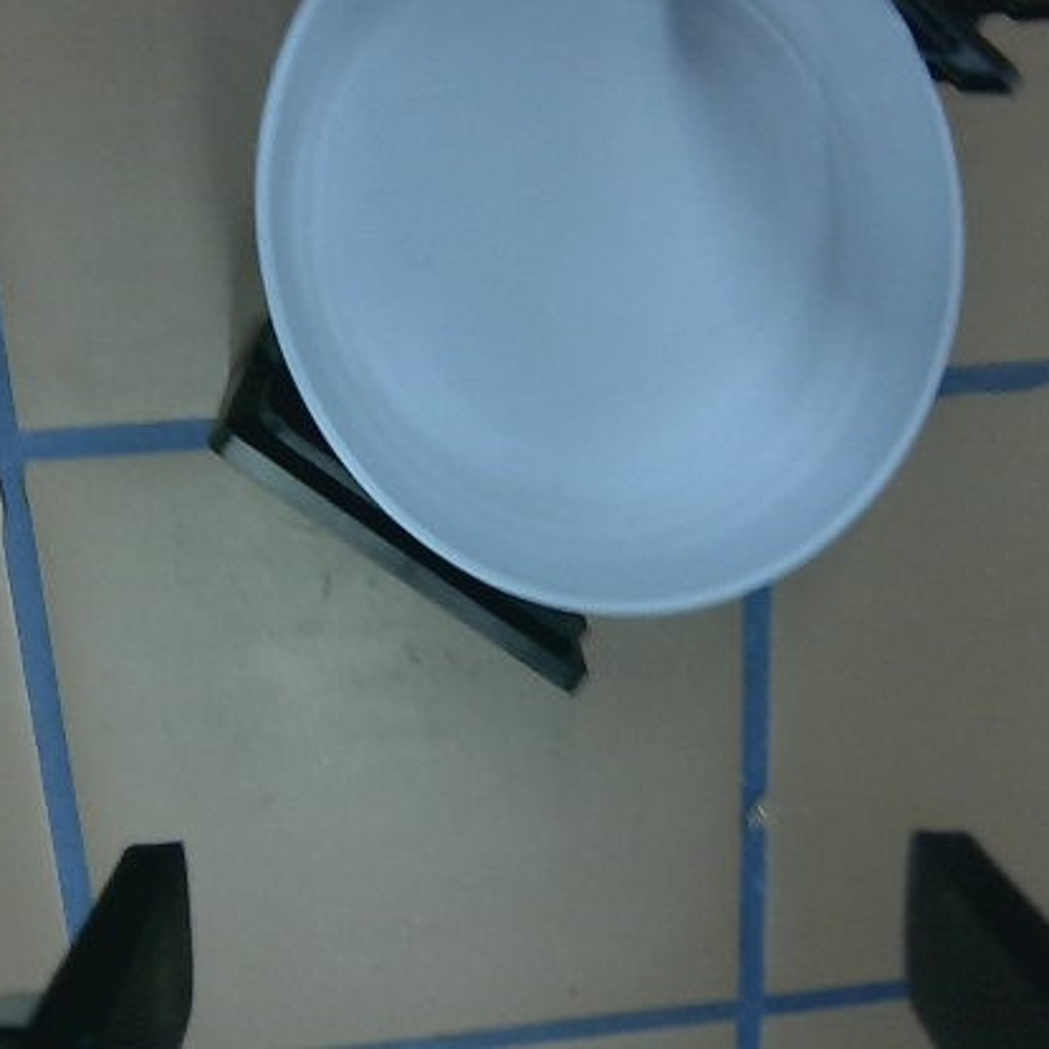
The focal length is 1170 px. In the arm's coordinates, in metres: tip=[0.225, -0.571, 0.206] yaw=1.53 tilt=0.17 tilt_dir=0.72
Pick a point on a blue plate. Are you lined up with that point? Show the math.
Blue plate: at (605, 254)
Spot straight below the gripper: (429, 536)
Offset right in the image ≈ 0.059 m
Offset up in the image ≈ 0.067 m
Image right, in the arm's axes = (cos(yaw), sin(yaw)) = (cos(1.53), sin(1.53)) = (0.041, 0.999)
Image up, in the arm's axes = (-sin(yaw), cos(yaw)) = (-0.999, 0.041)
Move = offset right * image right + offset up * image up = 0.059 * (0.041, 0.999) + 0.067 * (-0.999, 0.041) = (-0.065, 0.062) m
Goal = tip + move = (0.225, -0.571) + (-0.065, 0.062) = (0.160, -0.509) m
Length of the move = sqrt((-0.065)^2 + 0.062^2) = 0.090 m
Lined up (within 0.02 m)? 0.090 >= 0.02, so no
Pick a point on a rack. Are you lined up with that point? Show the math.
Rack: at (516, 640)
Spot straight below the gripper: (429, 536)
Offset right in the image ≈ 0.022 m
Offset up in the image ≈ -0.030 m
Image right, in the arm's axes = (cos(yaw), sin(yaw)) = (cos(1.53), sin(1.53)) = (0.041, 0.999)
Image up, in the arm's axes = (-sin(yaw), cos(yaw)) = (-0.999, 0.041)
Move = offset right * image right + offset up * image up = 0.022 * (0.041, 0.999) + (-0.030) * (-0.999, 0.041) = (0.031, 0.021) m
Goal = tip + move = (0.225, -0.571) + (0.031, 0.021) = (0.256, -0.550) m
Length of the move = sqrt(0.031^2 + 0.021^2) = 0.037 m
Lined up (within 0.02 m)? 0.037 >= 0.02, so no
